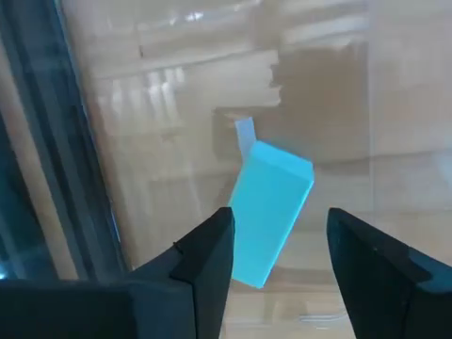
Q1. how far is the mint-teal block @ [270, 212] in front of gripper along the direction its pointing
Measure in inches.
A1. Approx. 1.2 inches.

